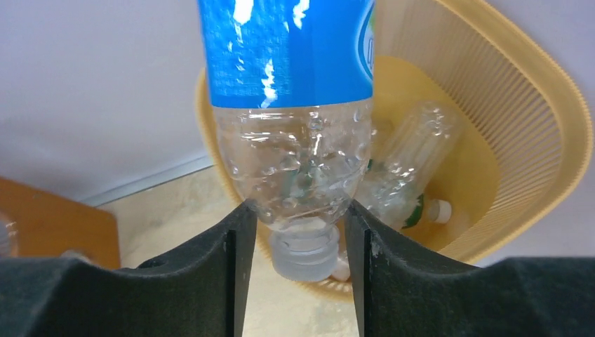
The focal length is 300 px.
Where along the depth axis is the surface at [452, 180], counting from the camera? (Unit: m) 0.36 m.
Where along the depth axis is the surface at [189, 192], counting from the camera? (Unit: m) 0.54 m.
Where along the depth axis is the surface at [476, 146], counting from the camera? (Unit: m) 0.31 m.
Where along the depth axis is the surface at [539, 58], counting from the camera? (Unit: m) 0.21 m.
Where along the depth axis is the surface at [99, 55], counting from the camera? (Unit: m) 0.32 m.
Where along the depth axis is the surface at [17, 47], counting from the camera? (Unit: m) 0.29 m.
